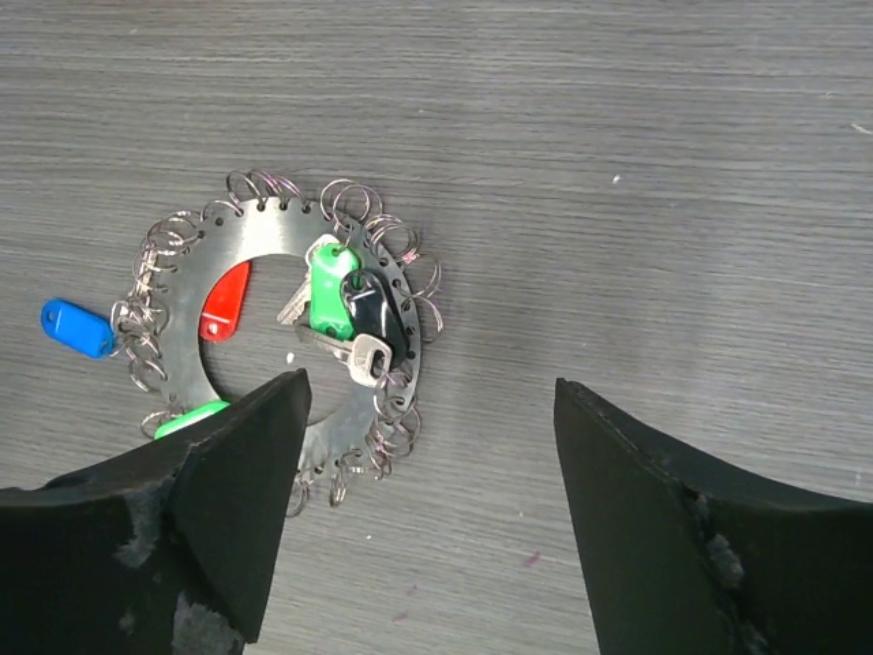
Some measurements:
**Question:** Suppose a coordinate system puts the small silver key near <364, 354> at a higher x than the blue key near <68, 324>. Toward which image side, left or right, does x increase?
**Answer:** right

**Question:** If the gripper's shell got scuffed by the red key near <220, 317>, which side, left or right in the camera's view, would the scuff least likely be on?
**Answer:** right

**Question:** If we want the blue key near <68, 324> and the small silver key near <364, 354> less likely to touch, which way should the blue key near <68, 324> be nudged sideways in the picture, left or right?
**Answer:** left

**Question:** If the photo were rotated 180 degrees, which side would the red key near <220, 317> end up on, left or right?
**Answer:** right

